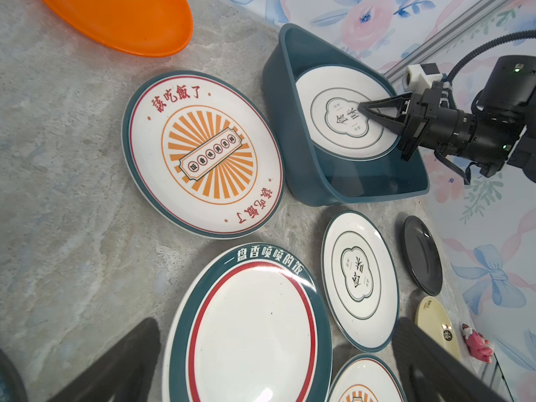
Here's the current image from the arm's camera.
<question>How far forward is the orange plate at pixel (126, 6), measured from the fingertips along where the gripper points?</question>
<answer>0.257 m</answer>
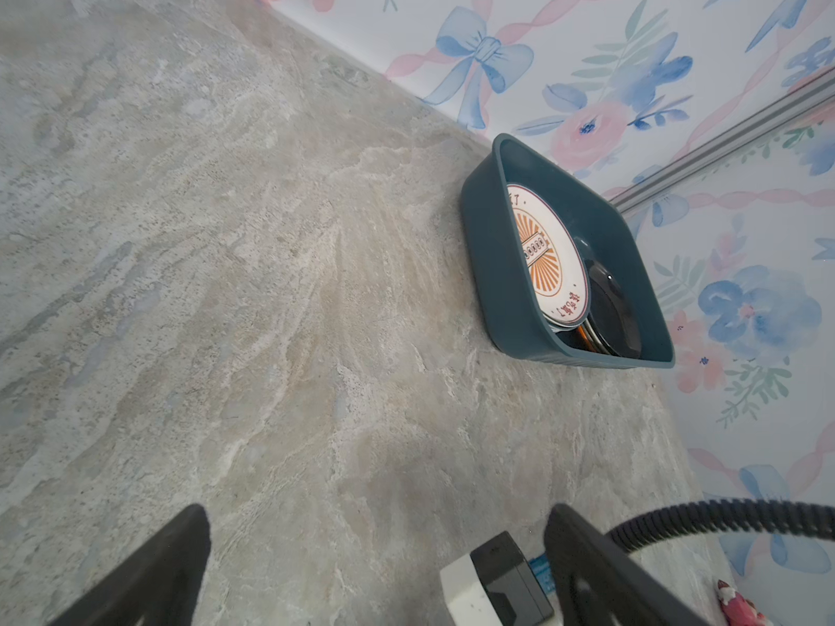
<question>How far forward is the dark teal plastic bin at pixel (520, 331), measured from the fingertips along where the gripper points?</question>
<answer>0.232 m</answer>
